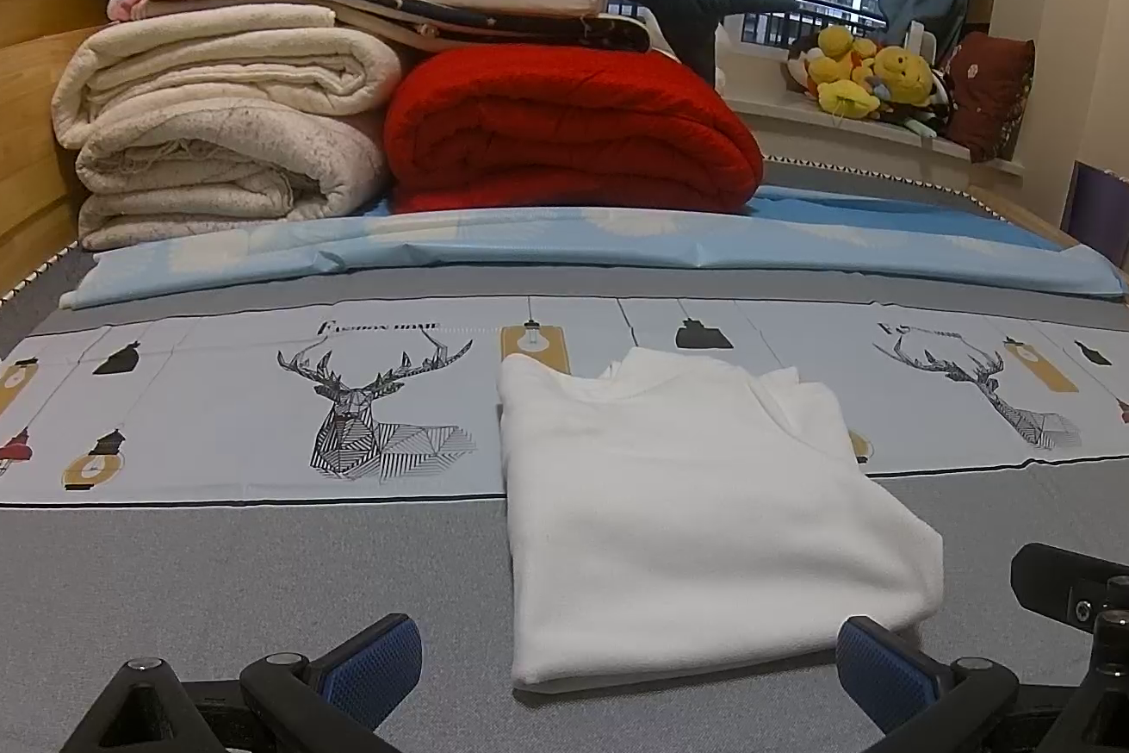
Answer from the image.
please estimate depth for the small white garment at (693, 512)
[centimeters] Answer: Close to 35.5 centimeters.
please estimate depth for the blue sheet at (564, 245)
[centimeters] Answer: Close to 77.5 centimeters.
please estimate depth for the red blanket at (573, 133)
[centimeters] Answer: Close to 82.9 centimeters.
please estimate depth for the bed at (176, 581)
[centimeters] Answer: Close to 32.6 centimeters.
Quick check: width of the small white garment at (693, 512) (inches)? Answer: Roughly 9.1 inches.
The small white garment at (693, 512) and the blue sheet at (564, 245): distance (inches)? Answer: Best guess: 21.0 inches.
